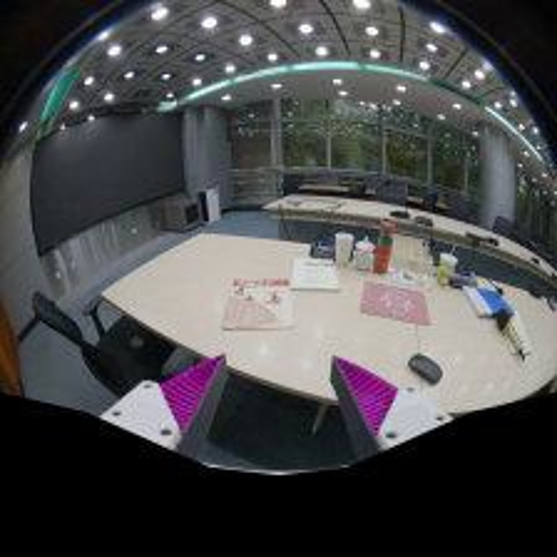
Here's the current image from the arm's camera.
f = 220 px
[request] depth from camera for point (264, 180)
[reply] About 5.15 m.
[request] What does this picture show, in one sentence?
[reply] It shows a wide-angle view of a meeting room, with a gripper in front of a table holding papers, cups, a mouse and other small items.
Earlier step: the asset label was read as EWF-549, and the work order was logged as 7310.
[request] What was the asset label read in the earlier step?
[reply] The asset label was read as EWF-549.
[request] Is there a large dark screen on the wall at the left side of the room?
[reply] Yes, there is.
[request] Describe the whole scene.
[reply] A gripper with purple ridged fingers faces a pale table in a meeting room, with a magazine, a pink mat, a computer mouse, cups and a red bottle on it. A large dark screen is on the left, and more tables and chairs stand further back near tall windows. Many small round lights shine from the ceiling.
